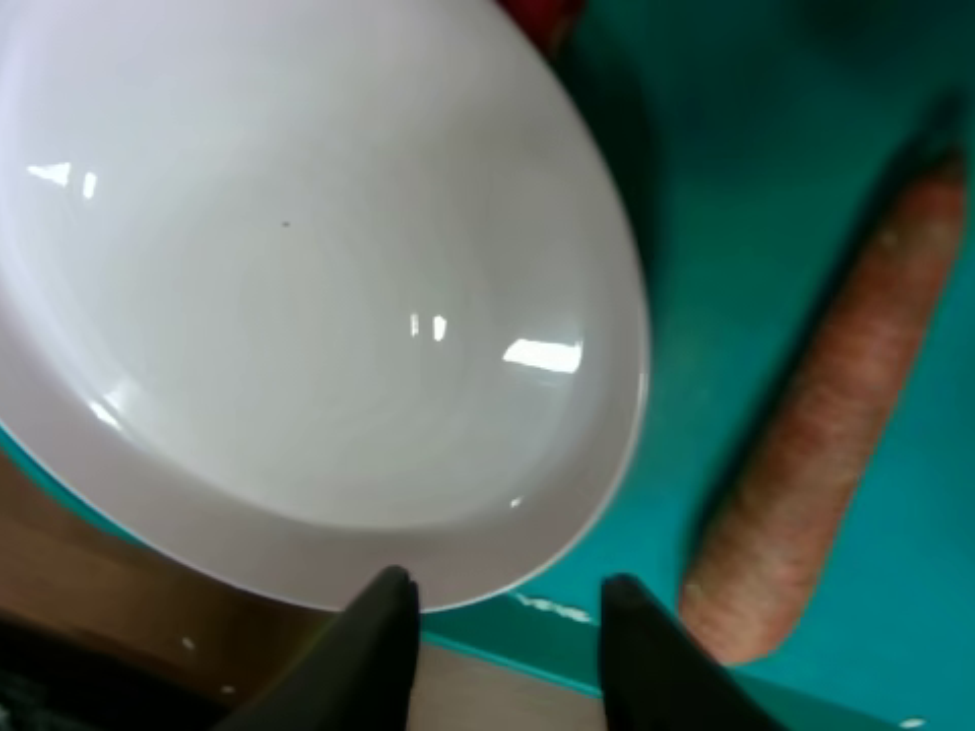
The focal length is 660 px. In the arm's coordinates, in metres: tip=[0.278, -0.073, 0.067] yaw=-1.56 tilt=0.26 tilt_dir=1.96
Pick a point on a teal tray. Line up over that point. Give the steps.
Teal tray: at (754, 100)
Going straight down, the gripper lands at: (575, 375)
Gap right in the image: about 0.029 m
Gap up in the image: about 0.059 m
Image right, in the arm's axes = (cos(yaw), sin(yaw)) = (cos(-1.56), sin(-1.56)) = (0.011, -1.000)
Image up, in the arm's axes = (-sin(yaw), cos(yaw)) = (1.000, 0.011)
Move = gap right * image right + gap up * image up = 0.029 * (0.011, -1.000) + 0.059 * (1.000, 0.011) = (0.059, -0.028) m
Target = tip + move = (0.278, -0.073) + (0.059, -0.028) = (0.337, -0.101) m
Length of the move = sqrt(0.059^2 + (-0.028)^2) = 0.065 m
Already lined up (within 0.02 m)? 0.065 >= 0.02, so no
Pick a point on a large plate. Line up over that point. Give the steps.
Large plate: at (248, 220)
Going straight down, the gripper lands at: (575, 375)
Gap right in the image: about -0.077 m
Gap up in the image: about 0.029 m
Image right, in the arm's axes = (cos(yaw), sin(yaw)) = (cos(-1.56), sin(-1.56)) = (0.011, -1.000)
Image up, in the arm's axes = (-sin(yaw), cos(yaw)) = (1.000, 0.011)
Move = gap right * image right + gap up * image up = -0.077 * (0.011, -1.000) + 0.029 * (1.000, 0.011) = (0.028, 0.077) m
Target = tip + move = (0.278, -0.073) + (0.028, 0.077) = (0.306, 0.004) m
Length of the move = sqrt(0.028^2 + 0.077^2) = 0.082 m
Already lined up (within 0.02 m)? 0.082 >= 0.02, so no
